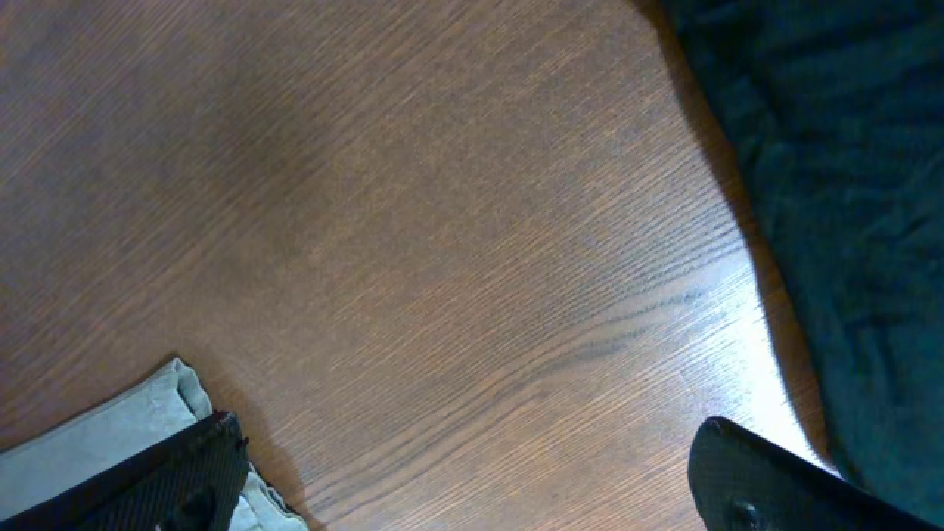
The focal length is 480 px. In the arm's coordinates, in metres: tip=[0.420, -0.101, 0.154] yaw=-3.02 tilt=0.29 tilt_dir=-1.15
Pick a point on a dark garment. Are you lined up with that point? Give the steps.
Dark garment: at (820, 71)
Where the gripper would land: (496, 281)
Gap right in the image ≈ 0.137 m
Gap up in the image ≈ 0.099 m
Image right, in the arm's axes = (cos(yaw), sin(yaw)) = (cos(-3.02), sin(-3.02)) = (-0.993, -0.121)
Image up, in the arm's axes = (-sin(yaw), cos(yaw)) = (0.121, -0.993)
Move = gap right * image right + gap up * image up = 0.137 * (-0.993, -0.121) + 0.099 * (0.121, -0.993) = (-0.124, -0.115) m
Target = tip + move = (0.420, -0.101) + (-0.124, -0.115) = (0.296, -0.216) m
Length of the move = sqrt((-0.124)^2 + (-0.115)^2) = 0.169 m
Lined up (within 0.02 m)? 0.169 >= 0.02, so no
